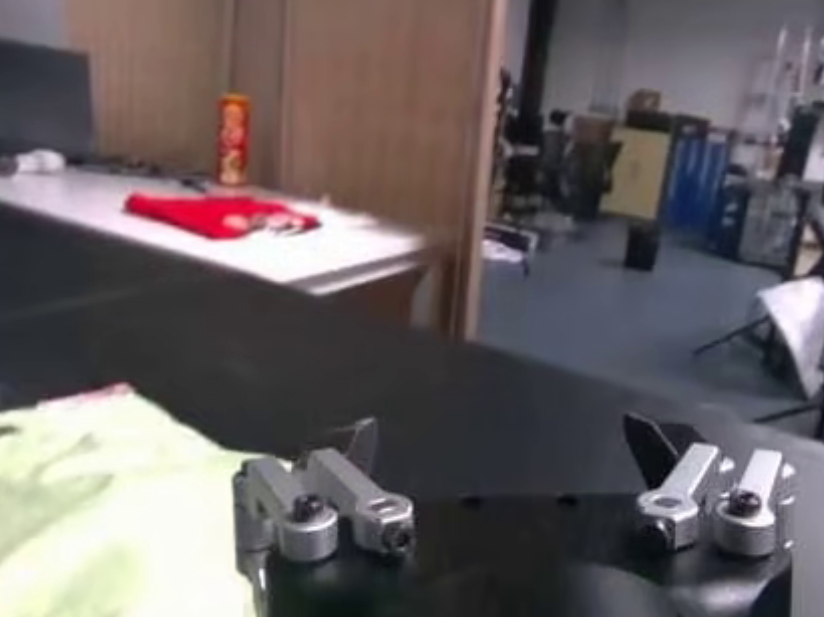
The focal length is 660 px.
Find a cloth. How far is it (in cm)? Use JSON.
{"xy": [220, 218], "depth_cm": 106.2}
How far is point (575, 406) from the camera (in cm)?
56.3
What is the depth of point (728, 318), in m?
4.093
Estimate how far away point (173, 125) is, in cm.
198.9
